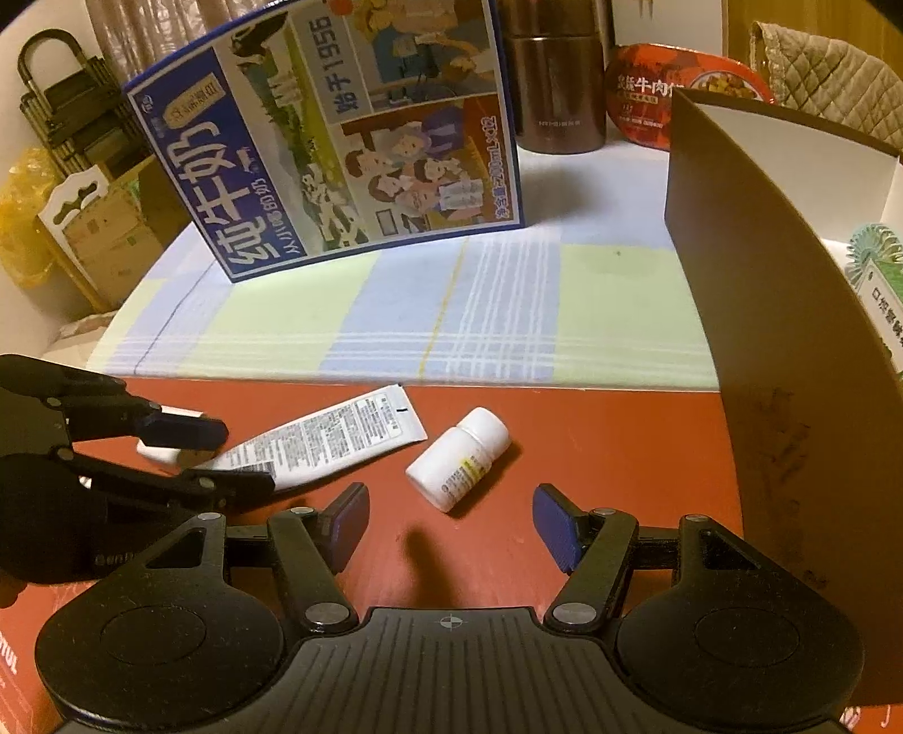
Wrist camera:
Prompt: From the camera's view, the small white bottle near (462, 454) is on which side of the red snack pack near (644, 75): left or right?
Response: left

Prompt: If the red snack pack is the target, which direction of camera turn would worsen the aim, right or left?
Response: left

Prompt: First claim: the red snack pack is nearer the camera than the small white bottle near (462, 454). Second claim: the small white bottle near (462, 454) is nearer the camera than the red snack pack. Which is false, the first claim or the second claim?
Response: the first claim

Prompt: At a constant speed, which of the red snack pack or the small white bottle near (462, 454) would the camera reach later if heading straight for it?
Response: the red snack pack

